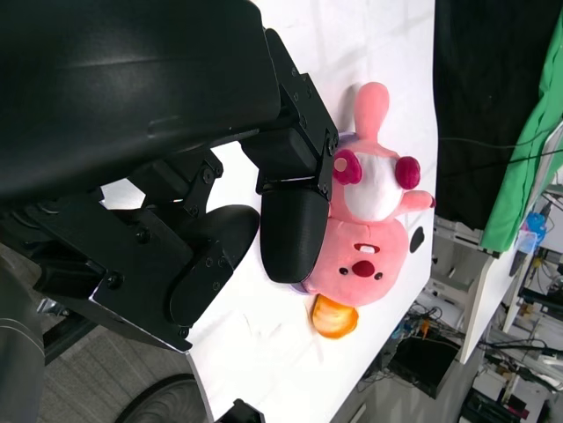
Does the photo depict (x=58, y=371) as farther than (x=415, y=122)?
Yes

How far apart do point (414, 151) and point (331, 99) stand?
0.266 metres

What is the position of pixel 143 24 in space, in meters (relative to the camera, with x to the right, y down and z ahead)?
(-0.026, -0.034, 0.062)

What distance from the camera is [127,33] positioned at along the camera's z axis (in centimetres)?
6.1

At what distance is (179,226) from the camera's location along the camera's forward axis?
110mm

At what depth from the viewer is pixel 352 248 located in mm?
370

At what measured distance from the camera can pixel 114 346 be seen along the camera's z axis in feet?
3.799

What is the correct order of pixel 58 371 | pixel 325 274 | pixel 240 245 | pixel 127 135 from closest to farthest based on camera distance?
1. pixel 127 135
2. pixel 240 245
3. pixel 325 274
4. pixel 58 371

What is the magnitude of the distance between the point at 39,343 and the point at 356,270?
391mm

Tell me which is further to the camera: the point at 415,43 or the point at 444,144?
the point at 444,144

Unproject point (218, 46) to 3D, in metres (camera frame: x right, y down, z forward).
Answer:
(-0.015, -0.036, 0.076)

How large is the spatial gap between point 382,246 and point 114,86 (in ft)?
1.116

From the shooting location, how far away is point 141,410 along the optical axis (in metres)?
1.283

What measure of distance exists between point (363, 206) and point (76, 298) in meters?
0.311

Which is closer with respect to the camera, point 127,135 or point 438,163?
point 127,135

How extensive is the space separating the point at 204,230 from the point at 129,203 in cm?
17.7

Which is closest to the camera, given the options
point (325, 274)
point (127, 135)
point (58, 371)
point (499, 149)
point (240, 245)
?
point (127, 135)

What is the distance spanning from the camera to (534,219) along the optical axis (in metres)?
1.300

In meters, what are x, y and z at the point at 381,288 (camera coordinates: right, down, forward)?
(0.104, 0.084, 0.382)

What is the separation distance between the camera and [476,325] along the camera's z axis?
130.5 centimetres

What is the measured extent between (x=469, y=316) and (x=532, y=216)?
450 mm

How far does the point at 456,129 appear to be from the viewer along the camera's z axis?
881 millimetres

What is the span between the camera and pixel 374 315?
69.3 centimetres
